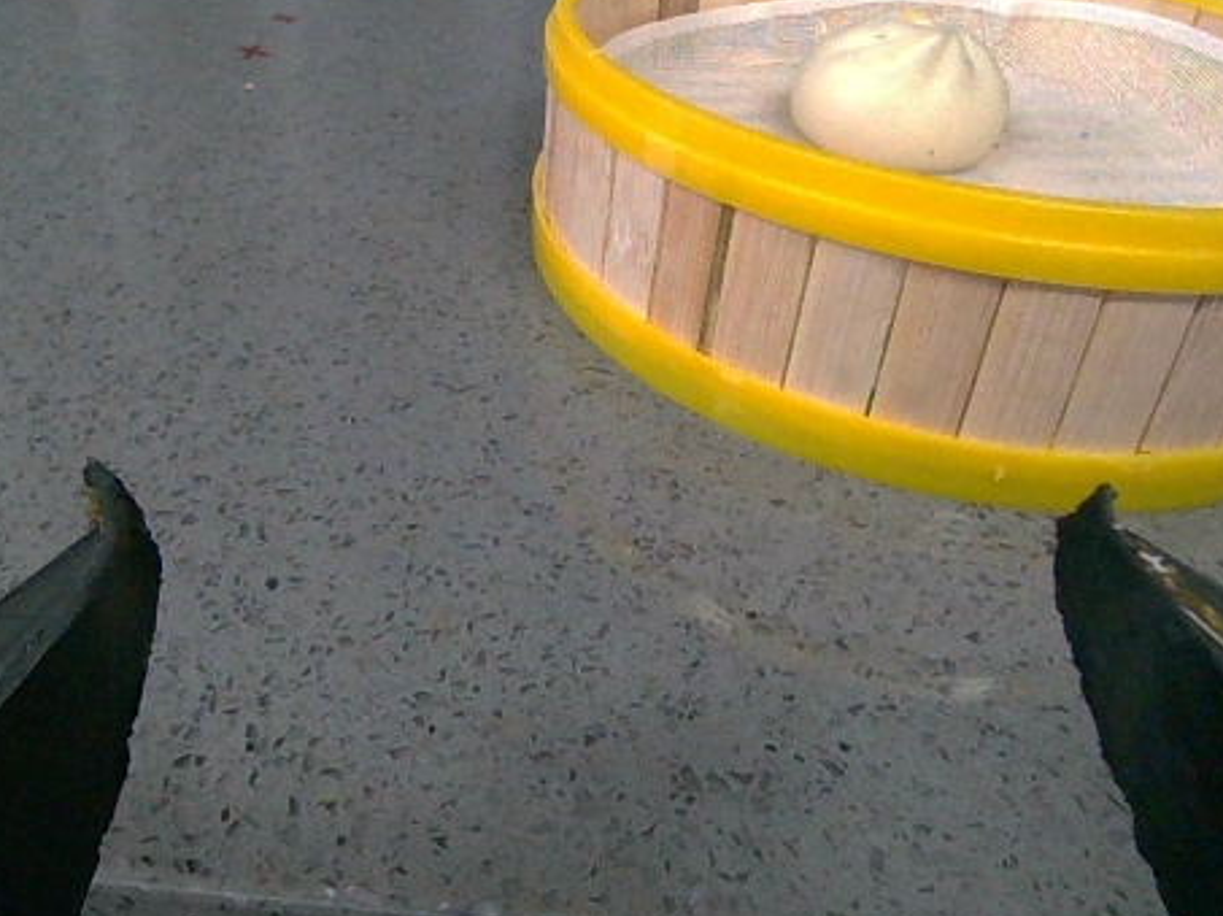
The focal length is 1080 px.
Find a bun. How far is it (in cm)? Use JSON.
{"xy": [900, 90], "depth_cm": 28.8}
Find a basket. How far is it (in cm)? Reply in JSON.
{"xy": [935, 333], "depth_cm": 20.7}
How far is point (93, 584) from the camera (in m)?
0.085
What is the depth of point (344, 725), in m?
0.172
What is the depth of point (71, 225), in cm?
30.7
